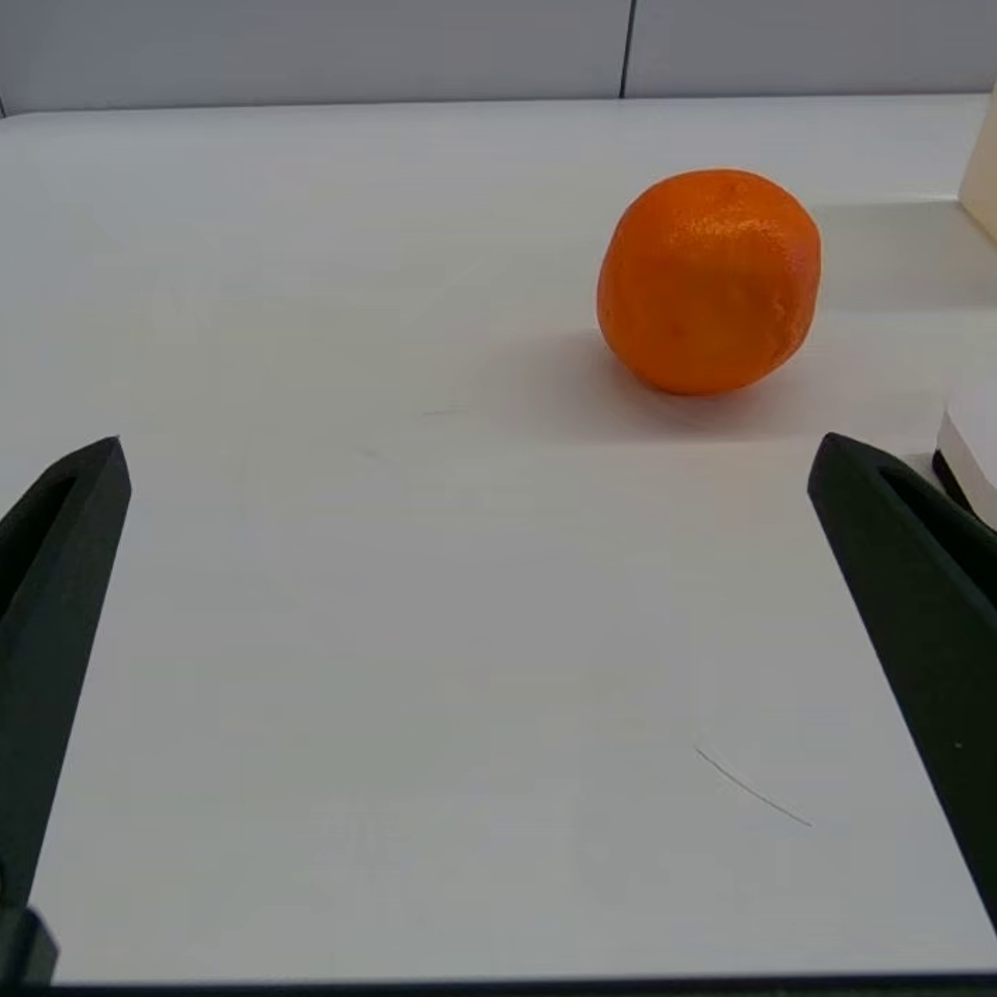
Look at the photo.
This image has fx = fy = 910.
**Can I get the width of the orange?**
71 mm

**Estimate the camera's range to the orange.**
290 mm

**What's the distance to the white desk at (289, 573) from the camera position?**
274 mm

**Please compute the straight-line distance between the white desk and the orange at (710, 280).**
162 mm

